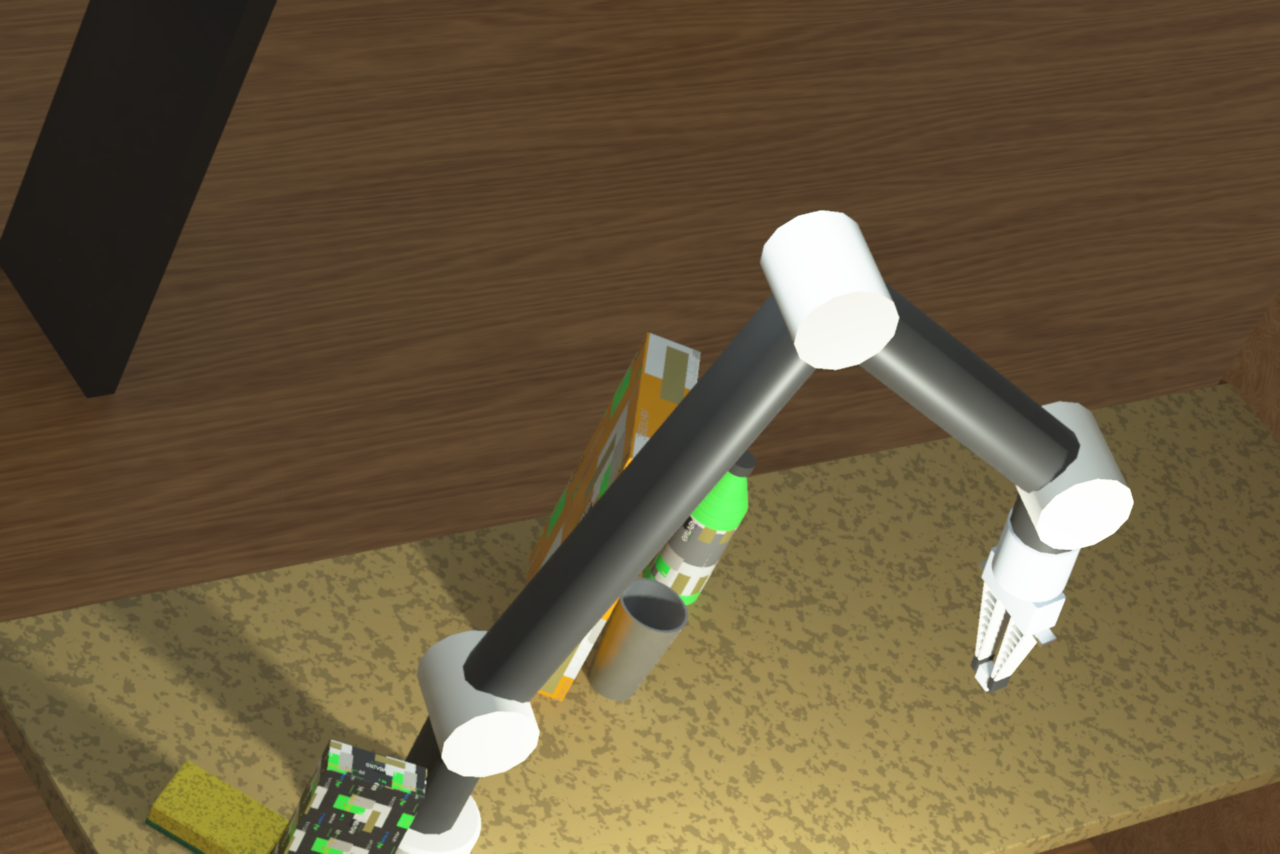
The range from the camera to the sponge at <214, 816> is 11.1 feet.
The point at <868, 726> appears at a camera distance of 12.7 feet.
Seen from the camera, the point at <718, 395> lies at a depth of 10.4 feet.
